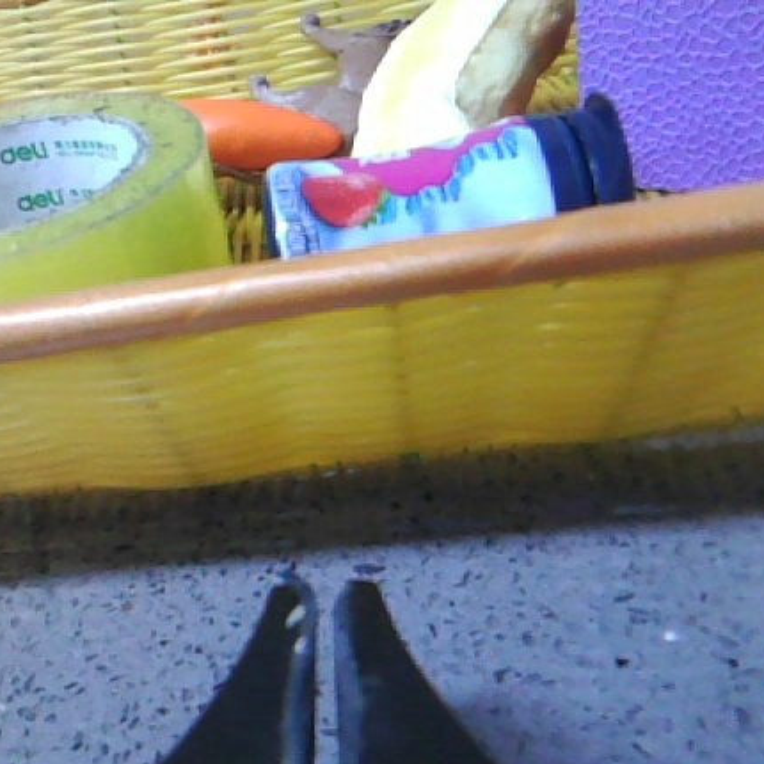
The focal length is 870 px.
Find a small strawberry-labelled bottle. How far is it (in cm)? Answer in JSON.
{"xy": [525, 167], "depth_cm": 18.8}
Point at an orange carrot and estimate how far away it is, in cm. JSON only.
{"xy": [253, 134], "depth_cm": 29.2}
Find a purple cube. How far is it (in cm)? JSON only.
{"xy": [729, 89], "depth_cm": 23.2}
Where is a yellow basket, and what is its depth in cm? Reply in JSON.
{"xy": [699, 310], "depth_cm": 13.5}
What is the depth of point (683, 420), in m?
0.170
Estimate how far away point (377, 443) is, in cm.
17.3
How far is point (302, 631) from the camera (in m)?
0.098
